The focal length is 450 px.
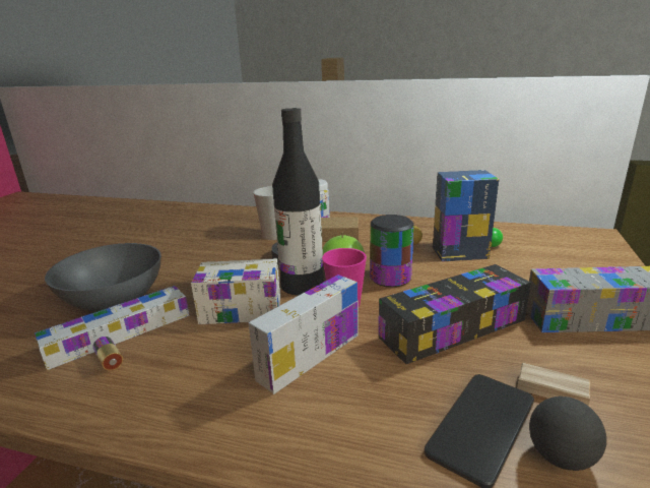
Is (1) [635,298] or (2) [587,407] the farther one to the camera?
(1) [635,298]

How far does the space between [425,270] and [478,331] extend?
214mm

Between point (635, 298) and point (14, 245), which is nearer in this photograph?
point (635, 298)

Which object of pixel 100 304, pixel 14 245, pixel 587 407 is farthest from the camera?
pixel 14 245

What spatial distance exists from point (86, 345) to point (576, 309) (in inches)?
26.99

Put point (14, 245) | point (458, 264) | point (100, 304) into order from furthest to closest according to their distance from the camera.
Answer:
point (14, 245) > point (458, 264) > point (100, 304)

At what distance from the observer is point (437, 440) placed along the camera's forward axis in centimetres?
46.6

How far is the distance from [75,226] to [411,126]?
859mm

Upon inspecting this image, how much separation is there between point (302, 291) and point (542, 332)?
0.373m

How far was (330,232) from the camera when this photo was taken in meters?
0.961

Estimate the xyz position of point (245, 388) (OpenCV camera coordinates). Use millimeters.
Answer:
(-99, 180, 560)

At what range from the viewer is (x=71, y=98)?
4.260ft

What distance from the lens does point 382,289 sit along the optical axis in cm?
77.5

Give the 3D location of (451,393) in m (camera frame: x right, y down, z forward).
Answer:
(0.151, 0.179, 0.539)

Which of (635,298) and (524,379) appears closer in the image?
(524,379)

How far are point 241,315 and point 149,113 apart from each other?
0.812 m

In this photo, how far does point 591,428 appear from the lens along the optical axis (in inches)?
16.15

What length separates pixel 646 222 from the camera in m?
2.040

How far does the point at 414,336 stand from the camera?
0.578m

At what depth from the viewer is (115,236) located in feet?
3.430

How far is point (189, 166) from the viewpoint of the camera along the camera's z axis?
1.279 metres

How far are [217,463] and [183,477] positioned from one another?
0.035m

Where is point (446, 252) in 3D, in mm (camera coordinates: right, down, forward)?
(231, 16, 855)
